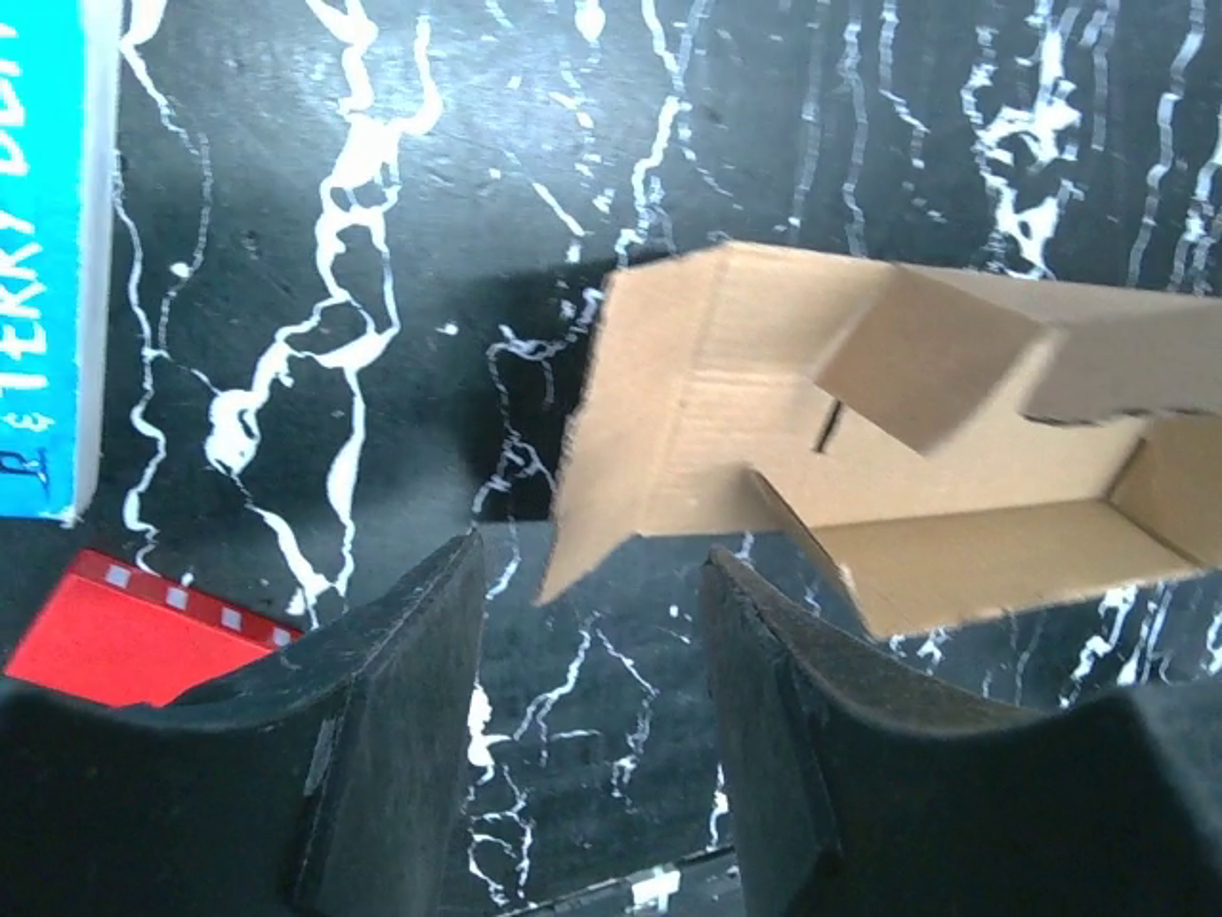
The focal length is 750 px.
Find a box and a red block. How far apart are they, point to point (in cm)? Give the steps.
Box: at (951, 402), depth ~ 17.4 cm
Red block: at (121, 635), depth ~ 17.0 cm
Difference across the image ~ 20.0 cm
Depth difference = 17.4 - 17.0 = 0.4 cm
Distance = sqrt(difference across the image**2 + depth difference**2) = sqrt(20.0**2 + 0.4**2) = 20.0 cm
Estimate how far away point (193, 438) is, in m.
0.175
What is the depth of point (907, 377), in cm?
18.4
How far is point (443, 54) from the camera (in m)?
0.170
